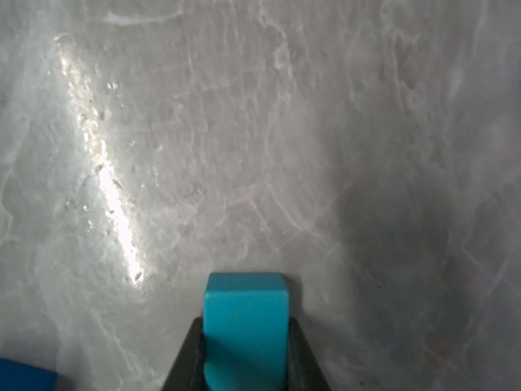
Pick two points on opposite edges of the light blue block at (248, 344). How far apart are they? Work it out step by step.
True size ≈ 2.6 cm
Edges: (206, 344), (285, 344)
Size in pixels = 285 − 206 = 79 px
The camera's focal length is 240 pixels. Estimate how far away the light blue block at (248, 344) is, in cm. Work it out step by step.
Depth = focal length × true size / size in pixels = 240 × 2.6 / 79 = 7.9 cm
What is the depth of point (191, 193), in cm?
8.5
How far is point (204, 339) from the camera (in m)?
0.079
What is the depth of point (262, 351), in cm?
7.8
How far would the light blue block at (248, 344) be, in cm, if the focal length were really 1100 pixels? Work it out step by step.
Depth = focal length × true size / size in pixels = 1100 × 2.6 / 79 = 36.2 cm
